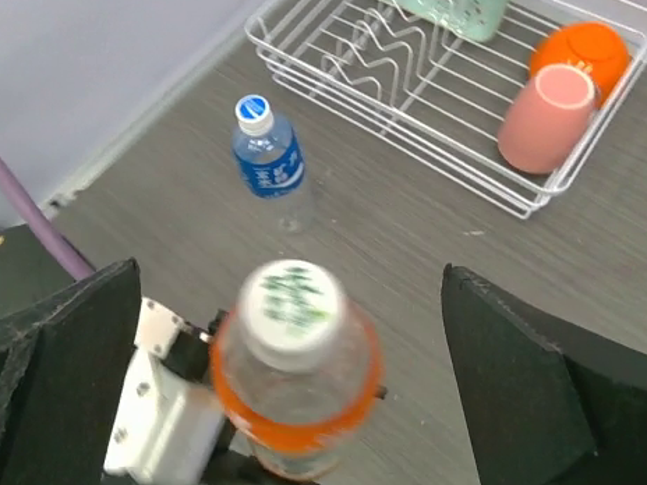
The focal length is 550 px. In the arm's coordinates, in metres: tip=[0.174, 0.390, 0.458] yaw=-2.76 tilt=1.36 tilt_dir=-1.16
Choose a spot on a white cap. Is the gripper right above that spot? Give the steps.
White cap: at (293, 305)
Going straight down, the gripper lands at: (294, 289)
Gap right in the picture: about 0.000 m
Gap up in the picture: about -0.005 m
Picture right, in the arm's axes = (cos(yaw), sin(yaw)) = (cos(-2.76), sin(-2.76)) = (-0.928, -0.372)
Picture up, in the arm's axes = (-sin(yaw), cos(yaw)) = (0.372, -0.928)
Move = gap right * picture right + gap up * picture up = 0.000 * (-0.928, -0.372) + (-0.005) * (0.372, -0.928) = (-0.002, 0.005) m
Target = tip + move = (0.174, 0.390) + (-0.002, 0.005) = (0.172, 0.395) m
Distance to move = sqrt((-0.002)^2 + 0.005^2) = 0.005 m
Lined up (within 0.02 m)? 0.005 < 0.02, so yes
